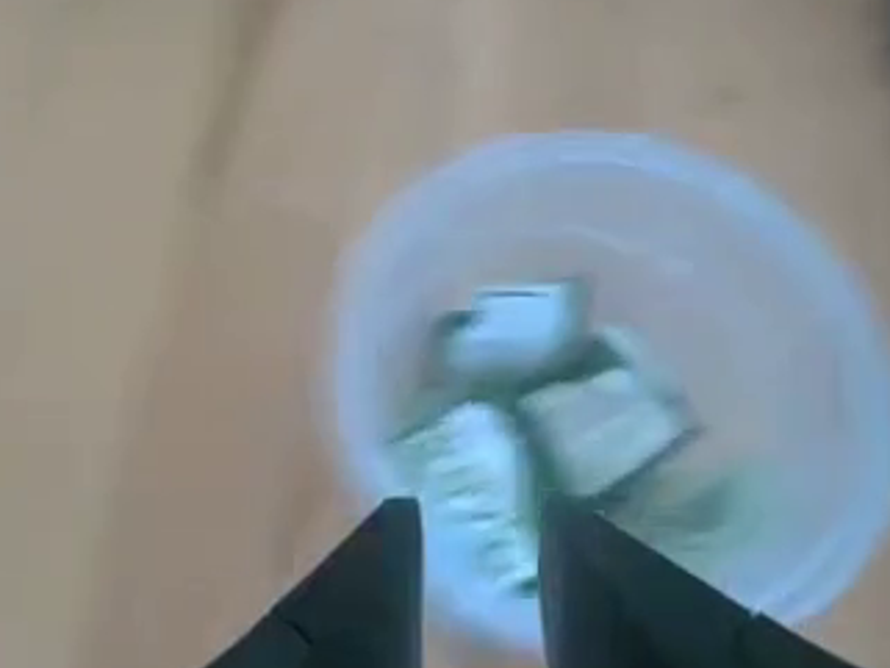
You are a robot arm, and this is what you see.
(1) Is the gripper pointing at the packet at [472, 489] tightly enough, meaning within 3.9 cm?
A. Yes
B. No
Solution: A
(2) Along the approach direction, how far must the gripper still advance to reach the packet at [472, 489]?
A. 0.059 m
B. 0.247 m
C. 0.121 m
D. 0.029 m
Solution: A
